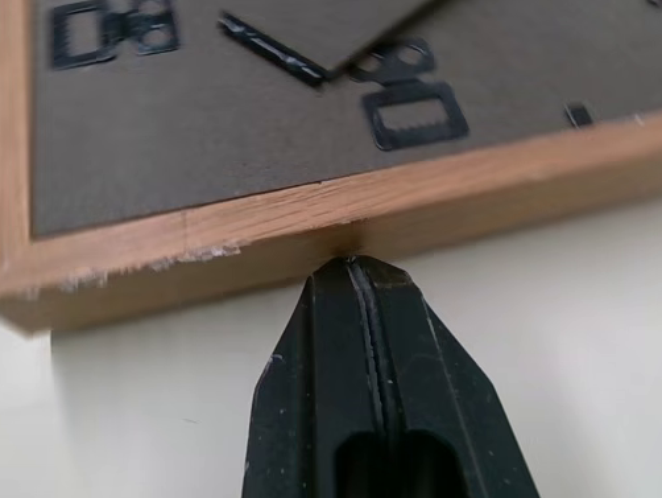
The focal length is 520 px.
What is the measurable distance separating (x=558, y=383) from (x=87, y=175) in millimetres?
102

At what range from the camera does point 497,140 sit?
0.10 m

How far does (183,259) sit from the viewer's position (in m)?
0.09

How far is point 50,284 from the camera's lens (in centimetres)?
8.2

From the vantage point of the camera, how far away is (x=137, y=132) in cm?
9.7

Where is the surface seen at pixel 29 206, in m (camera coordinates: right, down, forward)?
(-0.053, -0.007, 0.088)

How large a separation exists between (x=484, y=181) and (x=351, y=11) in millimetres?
51

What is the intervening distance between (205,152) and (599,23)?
10.0 cm

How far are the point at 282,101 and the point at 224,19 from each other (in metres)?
0.03

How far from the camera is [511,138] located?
105mm

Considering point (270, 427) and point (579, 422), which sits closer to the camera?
point (270, 427)

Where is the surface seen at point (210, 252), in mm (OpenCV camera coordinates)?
(-20, 1, 86)

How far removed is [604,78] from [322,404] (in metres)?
0.10

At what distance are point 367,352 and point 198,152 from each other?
0.05m

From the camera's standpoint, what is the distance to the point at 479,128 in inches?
4.16

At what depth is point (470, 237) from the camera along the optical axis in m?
0.12

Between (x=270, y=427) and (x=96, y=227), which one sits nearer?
(x=270, y=427)

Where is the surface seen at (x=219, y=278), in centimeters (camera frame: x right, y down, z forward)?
(-2.1, 0.5, 9.6)

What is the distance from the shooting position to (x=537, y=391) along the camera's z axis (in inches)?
4.32

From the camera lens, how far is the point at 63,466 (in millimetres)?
97
